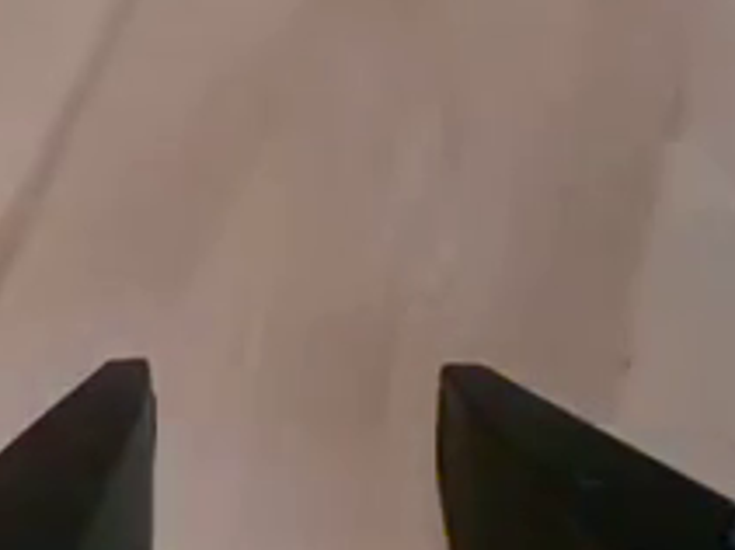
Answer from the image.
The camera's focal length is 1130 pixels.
Question: Can you tell me whether the spot at pixel column 454, row 161 or the spot at pixel column 496, row 433 is closer to the camera?
Answer: the spot at pixel column 496, row 433

Question: Camera distance of the spot at pixel column 224, row 12?
Answer: about 33.7 centimetres

Question: Is the spot at pixel column 520, row 294 nearer the camera than the spot at pixel column 22, row 102 is?
Answer: no

Question: Which has more distance from the camera: the spot at pixel column 569, row 15 or the spot at pixel column 109, row 161?
Answer: the spot at pixel column 569, row 15

Question: Estimate the true distance between the spot at pixel column 224, row 12 and the spot at pixel column 454, row 161.
Answer: about 8.7 centimetres

Question: Find the distance between the spot at pixel column 109, row 161 and the spot at pixel column 569, row 15.
Answer: about 18.7 centimetres

Question: How far is the spot at pixel column 520, row 294 located from the spot at pixel column 496, row 433?
Answer: about 27.3 centimetres

